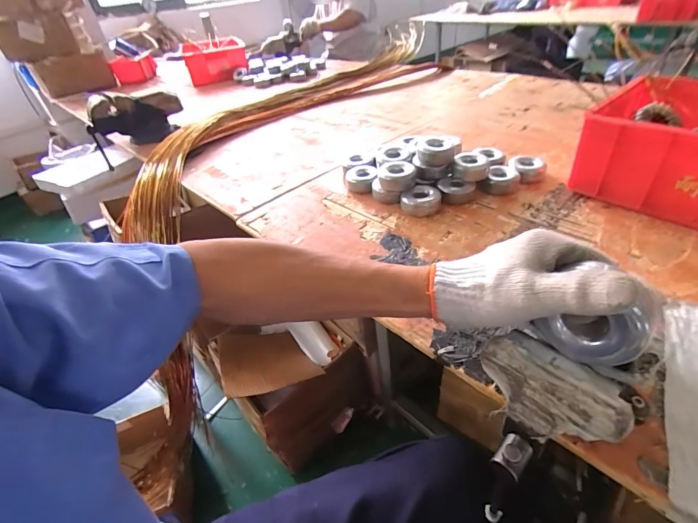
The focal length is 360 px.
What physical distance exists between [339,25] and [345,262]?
205.3cm

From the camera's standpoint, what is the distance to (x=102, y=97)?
3.580ft

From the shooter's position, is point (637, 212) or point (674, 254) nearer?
point (674, 254)

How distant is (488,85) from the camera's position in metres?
1.219

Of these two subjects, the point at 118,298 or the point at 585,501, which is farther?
the point at 585,501

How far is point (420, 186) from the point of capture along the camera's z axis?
0.683 meters

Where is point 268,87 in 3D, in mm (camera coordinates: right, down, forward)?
(-369, -799, 1638)

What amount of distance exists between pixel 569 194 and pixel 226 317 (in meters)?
0.633

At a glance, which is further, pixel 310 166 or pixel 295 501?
pixel 310 166

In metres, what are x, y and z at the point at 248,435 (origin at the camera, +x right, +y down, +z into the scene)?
(-0.347, 0.603, 1.265)

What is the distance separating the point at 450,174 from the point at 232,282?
527mm

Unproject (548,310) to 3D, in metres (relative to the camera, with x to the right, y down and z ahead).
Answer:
(0.137, 0.033, 0.241)

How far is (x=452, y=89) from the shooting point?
4.069 ft

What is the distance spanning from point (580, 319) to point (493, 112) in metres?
0.917

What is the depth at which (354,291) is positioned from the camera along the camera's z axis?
0.306 meters

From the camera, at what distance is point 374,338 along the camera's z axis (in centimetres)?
95.7

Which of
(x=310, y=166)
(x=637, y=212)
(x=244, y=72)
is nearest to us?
(x=637, y=212)

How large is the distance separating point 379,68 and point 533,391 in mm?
1615

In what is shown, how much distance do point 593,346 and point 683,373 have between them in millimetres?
225

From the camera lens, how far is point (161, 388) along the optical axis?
1.297 meters

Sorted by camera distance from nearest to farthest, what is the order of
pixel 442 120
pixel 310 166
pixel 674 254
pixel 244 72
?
pixel 674 254, pixel 310 166, pixel 442 120, pixel 244 72

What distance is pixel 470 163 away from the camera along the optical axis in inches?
26.55

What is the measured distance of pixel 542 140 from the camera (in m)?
0.835
